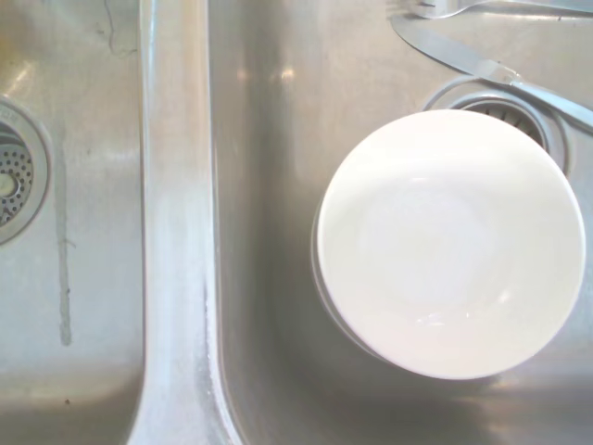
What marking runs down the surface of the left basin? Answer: A dark grey vertical streak runs down it.
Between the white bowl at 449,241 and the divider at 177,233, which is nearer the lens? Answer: divider
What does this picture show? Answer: It shows a double stainless steel sink from above, with stacked white dishes, a knife and a fork in the right basin and a drain in the left one.
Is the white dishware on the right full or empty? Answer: The top piece of white dishware is empty.
